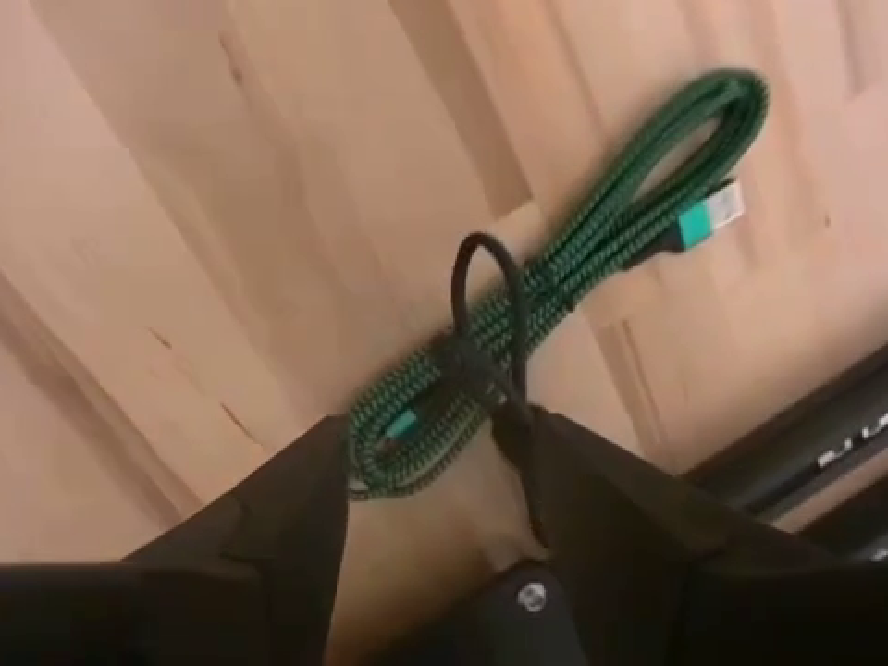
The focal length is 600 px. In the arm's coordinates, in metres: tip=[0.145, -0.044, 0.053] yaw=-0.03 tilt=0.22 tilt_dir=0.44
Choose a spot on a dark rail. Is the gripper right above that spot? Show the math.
Dark rail: at (859, 419)
Where the gripper would land: (379, 335)
Error right in the image ~ 0.171 m
Error up in the image ~ -0.036 m
Image right, in the arm's axes = (cos(yaw), sin(yaw)) = (cos(-0.03), sin(-0.03)) = (1.000, -0.030)
Image up, in the arm's axes = (-sin(yaw), cos(yaw)) = (0.030, 1.000)
Move = error right * image right + error up * image up = 0.171 * (1.000, -0.030) + (-0.036) * (0.030, 1.000) = (0.170, -0.041) m
Goal = tip + move = (0.145, -0.044) + (0.170, -0.041) = (0.315, -0.085) m
Distance to move = sqrt(0.170**2 + (-0.041)**2) = 0.175 m
Lined up (within 0.02 m)? 0.175 >= 0.02, so no
